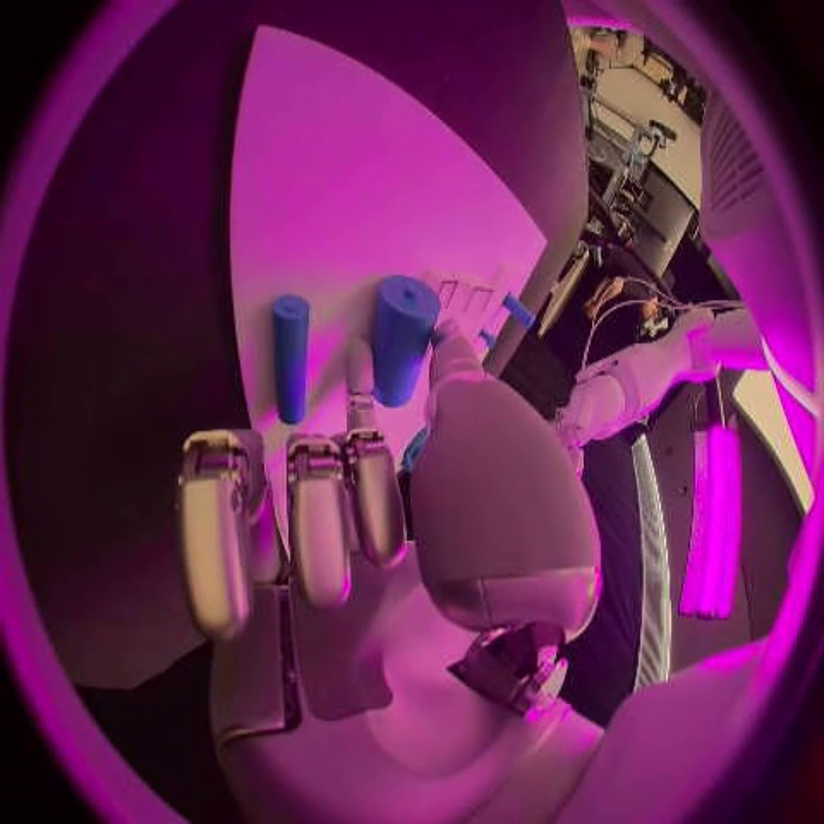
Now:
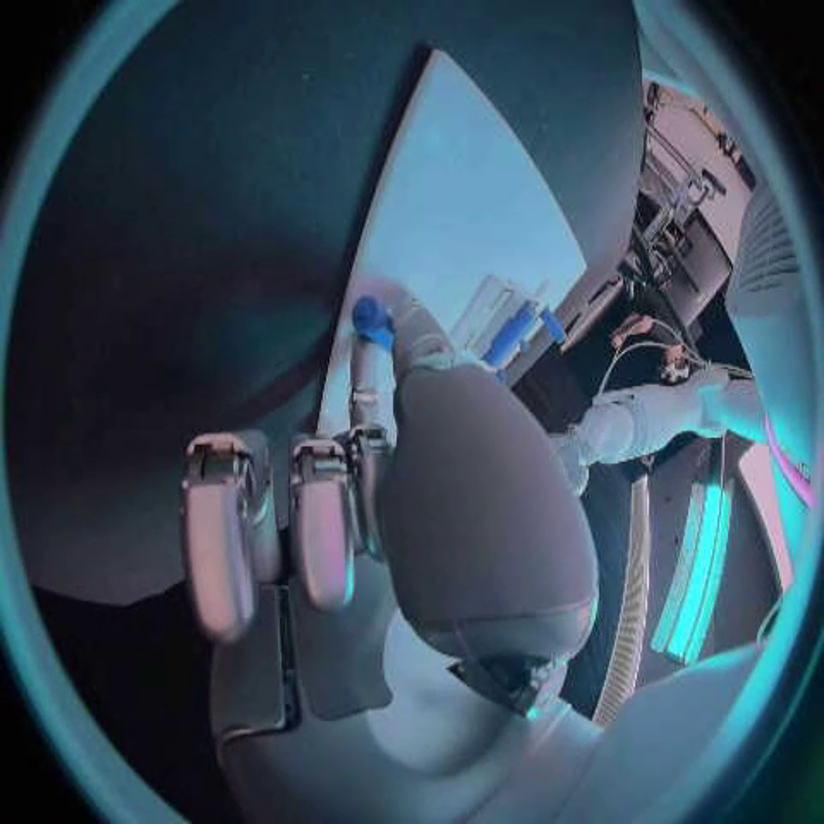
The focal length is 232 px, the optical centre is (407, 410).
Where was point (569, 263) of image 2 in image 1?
[525, 241]
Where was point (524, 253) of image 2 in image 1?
[466, 238]
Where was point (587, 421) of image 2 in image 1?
[575, 401]
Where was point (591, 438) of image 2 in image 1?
[581, 417]
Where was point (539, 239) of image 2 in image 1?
[482, 219]
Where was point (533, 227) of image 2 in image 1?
[470, 206]
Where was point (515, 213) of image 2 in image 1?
[442, 193]
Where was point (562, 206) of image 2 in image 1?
[501, 177]
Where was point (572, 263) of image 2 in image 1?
[529, 241]
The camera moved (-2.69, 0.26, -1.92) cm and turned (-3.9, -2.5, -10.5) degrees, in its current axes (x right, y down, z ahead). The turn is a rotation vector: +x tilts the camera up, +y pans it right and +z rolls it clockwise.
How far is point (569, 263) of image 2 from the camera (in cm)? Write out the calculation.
In image 1: (525, 241)
Lens distortion: too large to triangulate
Depth by eye ≈ 22.6 cm
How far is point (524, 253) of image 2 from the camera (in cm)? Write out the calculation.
In image 1: (466, 238)
Lens distortion: too large to triangulate
Depth by eye ≈ 15.4 cm
